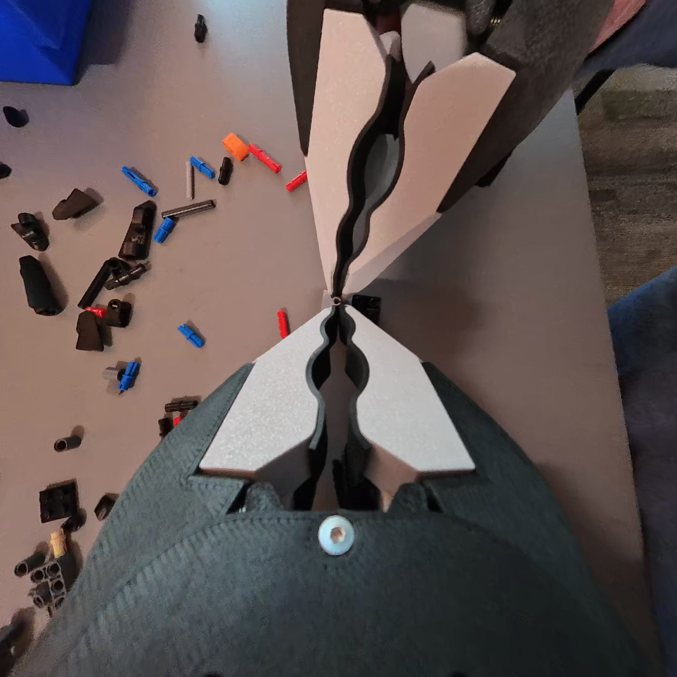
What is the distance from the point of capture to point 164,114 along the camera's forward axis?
18.3cm

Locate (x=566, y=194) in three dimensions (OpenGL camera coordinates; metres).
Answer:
(0.139, 0.088, -0.173)

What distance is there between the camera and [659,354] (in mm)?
156

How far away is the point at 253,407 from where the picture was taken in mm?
79

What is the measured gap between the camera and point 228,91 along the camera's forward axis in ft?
0.608

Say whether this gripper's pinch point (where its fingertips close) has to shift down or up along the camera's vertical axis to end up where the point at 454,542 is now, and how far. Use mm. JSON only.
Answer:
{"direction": "down", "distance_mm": 50}

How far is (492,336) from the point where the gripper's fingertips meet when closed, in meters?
0.089

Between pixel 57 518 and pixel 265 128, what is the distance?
0.820 ft

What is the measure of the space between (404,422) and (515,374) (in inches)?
4.62

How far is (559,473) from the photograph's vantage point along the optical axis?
15.1 centimetres

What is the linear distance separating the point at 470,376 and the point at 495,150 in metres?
0.109

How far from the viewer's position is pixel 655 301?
0.181m

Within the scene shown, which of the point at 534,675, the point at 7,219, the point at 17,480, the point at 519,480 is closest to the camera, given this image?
the point at 534,675

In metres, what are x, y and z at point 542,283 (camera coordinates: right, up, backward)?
(0.119, 0.032, -0.166)

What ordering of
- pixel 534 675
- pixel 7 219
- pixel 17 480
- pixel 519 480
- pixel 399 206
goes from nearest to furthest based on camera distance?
1. pixel 534 675
2. pixel 519 480
3. pixel 399 206
4. pixel 17 480
5. pixel 7 219

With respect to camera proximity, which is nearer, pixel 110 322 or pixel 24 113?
pixel 110 322

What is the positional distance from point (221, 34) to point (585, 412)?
0.327 metres

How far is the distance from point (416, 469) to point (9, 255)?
0.831 ft

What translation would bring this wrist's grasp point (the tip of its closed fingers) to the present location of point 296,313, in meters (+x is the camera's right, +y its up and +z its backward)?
(-0.024, -0.001, -0.013)

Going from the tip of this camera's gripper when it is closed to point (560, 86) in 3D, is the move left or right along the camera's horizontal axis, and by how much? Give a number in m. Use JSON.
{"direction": "right", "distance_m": 0.061}

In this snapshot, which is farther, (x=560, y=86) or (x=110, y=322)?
(x=110, y=322)

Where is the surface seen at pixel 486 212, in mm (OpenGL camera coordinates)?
(89, 76, -172)

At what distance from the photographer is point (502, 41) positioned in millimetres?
78

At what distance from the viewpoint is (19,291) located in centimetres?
16.8

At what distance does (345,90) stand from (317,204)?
3.8 cm

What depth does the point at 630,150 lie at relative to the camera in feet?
4.121

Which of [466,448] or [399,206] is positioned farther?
[399,206]
